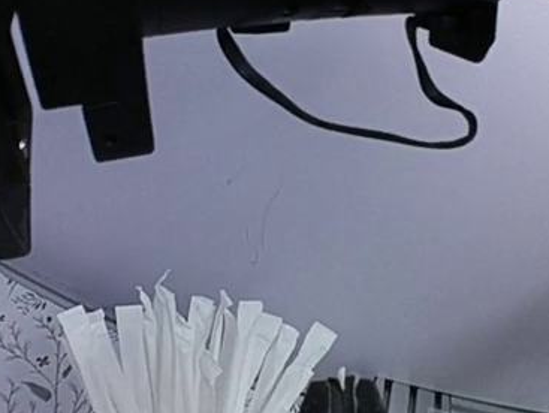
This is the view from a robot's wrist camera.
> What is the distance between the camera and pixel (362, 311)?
502 millimetres
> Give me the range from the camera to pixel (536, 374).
490 millimetres
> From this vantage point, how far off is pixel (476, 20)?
130 millimetres
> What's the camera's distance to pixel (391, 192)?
431 millimetres
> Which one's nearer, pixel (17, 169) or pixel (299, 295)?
Pixel (17, 169)
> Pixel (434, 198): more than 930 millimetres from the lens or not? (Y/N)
N
